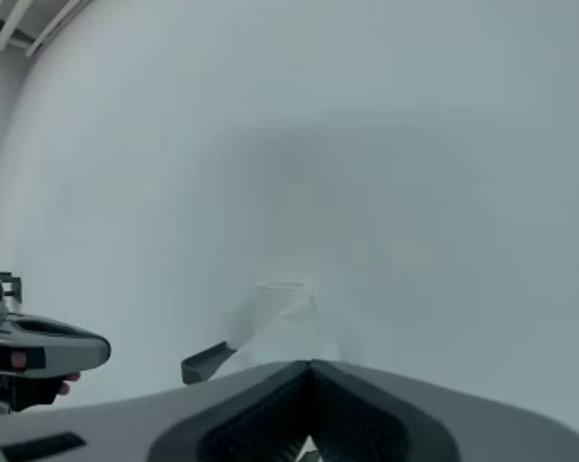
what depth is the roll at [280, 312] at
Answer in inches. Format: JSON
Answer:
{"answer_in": 12}
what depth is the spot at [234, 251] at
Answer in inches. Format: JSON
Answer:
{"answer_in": 13}
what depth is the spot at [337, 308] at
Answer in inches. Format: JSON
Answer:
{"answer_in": 11}
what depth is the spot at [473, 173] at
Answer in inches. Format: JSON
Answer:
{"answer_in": 9}
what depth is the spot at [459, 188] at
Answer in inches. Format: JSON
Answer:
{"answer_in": 9}
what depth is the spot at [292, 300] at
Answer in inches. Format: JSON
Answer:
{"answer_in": 12}
